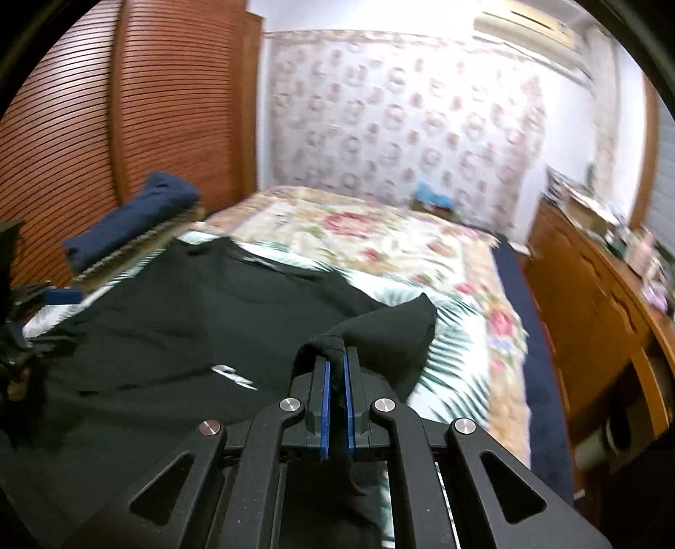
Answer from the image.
Q1. Could you estimate how far the spot at pixel column 368, row 186 is from the camera?
(1) 3.971 meters
(2) 2.077 meters
(3) 1.087 meters
A1. 2

Q2. Could you estimate how far the spot at pixel column 444, row 99 is from the camera?
(1) 0.369 meters
(2) 0.736 meters
(3) 1.468 meters
A2. 3

Q3. Could you estimate how far the spot at pixel column 149, row 164 is from the camera?
(1) 0.786 meters
(2) 8.227 meters
(3) 3.761 meters
(4) 1.719 meters
A3. 1

Q4. Could you estimate how far the spot at pixel column 462, row 266 is from the camera?
(1) 1.945 meters
(2) 0.971 meters
(3) 3.896 meters
(4) 0.485 meters
A4. 2

